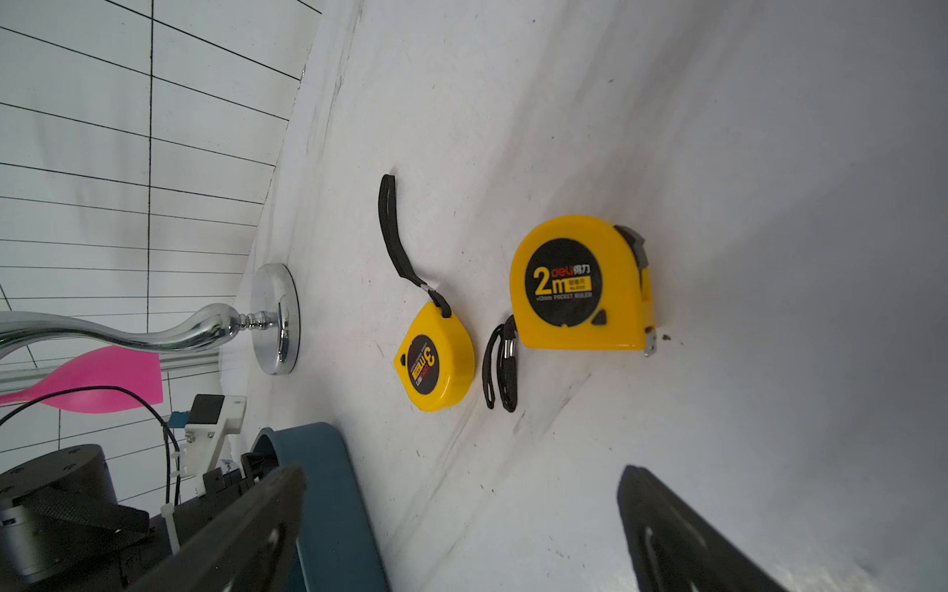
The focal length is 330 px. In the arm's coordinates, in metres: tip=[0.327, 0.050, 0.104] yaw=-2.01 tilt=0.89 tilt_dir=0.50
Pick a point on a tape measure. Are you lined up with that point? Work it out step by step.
Tape measure: at (432, 360)
Where the gripper would land if lowered straight down: (596, 413)
Offset right in the image ≈ -0.089 m
Offset up in the image ≈ 0.016 m
Image right, in the arm's axes = (cos(yaw), sin(yaw)) = (cos(-2.01), sin(-2.01)) = (-0.425, -0.905)
Image up, in the arm's axes = (-sin(yaw), cos(yaw)) = (0.905, -0.425)
Move = offset right * image right + offset up * image up = -0.089 * (-0.425, -0.905) + 0.016 * (0.905, -0.425) = (0.052, 0.074) m
Target = tip + move = (0.327, 0.050) + (0.052, 0.074) = (0.379, 0.124) m
Distance to move = sqrt(0.052^2 + 0.074^2) = 0.090 m
Lined up (within 0.02 m)? 0.090 >= 0.02, so no
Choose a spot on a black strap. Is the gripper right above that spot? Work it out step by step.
Black strap: at (386, 190)
Where the gripper would land if lowered straight down: (596, 413)
Offset right in the image ≈ -0.164 m
Offset up in the image ≈ 0.132 m
Image right, in the arm's axes = (cos(yaw), sin(yaw)) = (cos(-2.01), sin(-2.01)) = (-0.425, -0.905)
Image up, in the arm's axes = (-sin(yaw), cos(yaw)) = (0.905, -0.425)
Move = offset right * image right + offset up * image up = -0.164 * (-0.425, -0.905) + 0.132 * (0.905, -0.425) = (0.189, 0.092) m
Target = tip + move = (0.327, 0.050) + (0.189, 0.092) = (0.516, 0.142) m
Distance to move = sqrt(0.189^2 + 0.092^2) = 0.210 m
Lined up (within 0.02 m)? 0.210 >= 0.02, so no
